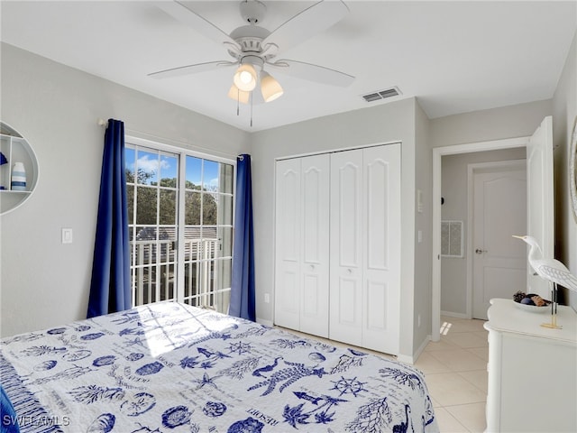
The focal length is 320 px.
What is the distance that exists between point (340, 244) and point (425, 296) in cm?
110

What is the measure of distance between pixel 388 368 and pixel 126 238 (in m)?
2.36

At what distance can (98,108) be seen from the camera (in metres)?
2.72

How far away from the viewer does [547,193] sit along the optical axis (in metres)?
2.35

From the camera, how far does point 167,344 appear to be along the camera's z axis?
170cm

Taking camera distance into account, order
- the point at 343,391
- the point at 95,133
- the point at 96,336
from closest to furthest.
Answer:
the point at 343,391 < the point at 96,336 < the point at 95,133

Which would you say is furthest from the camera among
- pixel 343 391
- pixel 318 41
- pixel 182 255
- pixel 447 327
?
pixel 447 327

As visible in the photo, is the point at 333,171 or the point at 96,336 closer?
the point at 96,336

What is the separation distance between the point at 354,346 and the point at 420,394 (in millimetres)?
2257

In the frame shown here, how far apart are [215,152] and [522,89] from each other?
313cm

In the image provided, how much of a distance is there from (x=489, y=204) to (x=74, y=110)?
503 centimetres

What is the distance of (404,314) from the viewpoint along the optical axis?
3.21m

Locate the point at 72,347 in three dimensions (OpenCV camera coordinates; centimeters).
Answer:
(-109, 66, 163)

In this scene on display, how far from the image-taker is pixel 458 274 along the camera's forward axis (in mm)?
4746

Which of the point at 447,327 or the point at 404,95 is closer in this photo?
the point at 404,95

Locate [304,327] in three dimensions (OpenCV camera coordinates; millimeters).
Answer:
(190, 1338, 3883)

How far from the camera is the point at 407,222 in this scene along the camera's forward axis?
10.5 feet

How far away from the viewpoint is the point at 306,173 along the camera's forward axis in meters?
3.89

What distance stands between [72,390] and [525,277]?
5100 mm

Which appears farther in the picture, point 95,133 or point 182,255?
point 182,255

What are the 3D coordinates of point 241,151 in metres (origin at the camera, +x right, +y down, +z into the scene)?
(-0.62, -0.85, 4.20)

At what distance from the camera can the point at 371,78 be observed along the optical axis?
2719 millimetres

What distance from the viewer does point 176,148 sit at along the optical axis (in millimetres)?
3393
